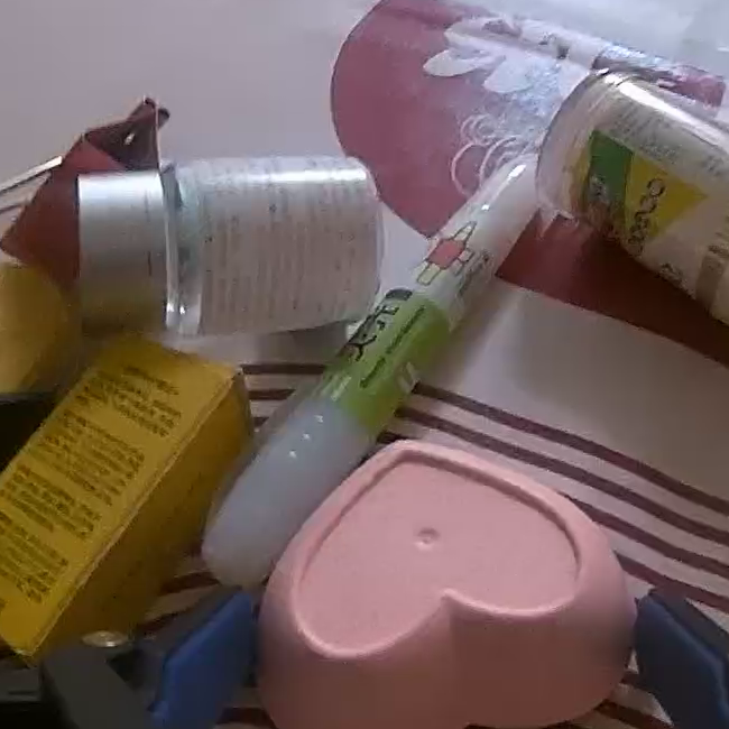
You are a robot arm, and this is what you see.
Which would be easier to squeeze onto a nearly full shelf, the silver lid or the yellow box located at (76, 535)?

the silver lid

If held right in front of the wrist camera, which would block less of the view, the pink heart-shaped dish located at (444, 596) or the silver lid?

the silver lid

